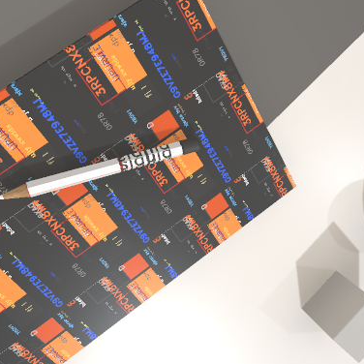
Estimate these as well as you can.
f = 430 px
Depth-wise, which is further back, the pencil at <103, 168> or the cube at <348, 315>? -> The cube
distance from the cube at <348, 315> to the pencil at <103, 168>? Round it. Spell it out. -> Twenty centimetres
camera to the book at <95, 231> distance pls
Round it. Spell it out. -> Twenty-four centimetres
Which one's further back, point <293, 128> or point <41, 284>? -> Point <293, 128>
